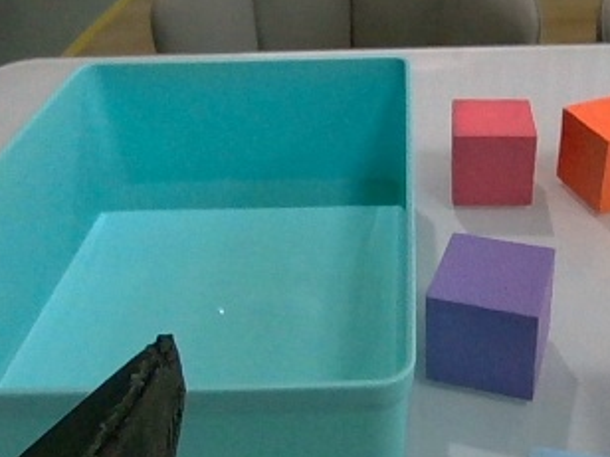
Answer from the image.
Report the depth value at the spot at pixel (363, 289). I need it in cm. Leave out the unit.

51

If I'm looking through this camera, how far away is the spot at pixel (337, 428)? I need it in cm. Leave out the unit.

32

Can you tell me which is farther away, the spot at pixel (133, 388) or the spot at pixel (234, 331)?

spot at pixel (234, 331)

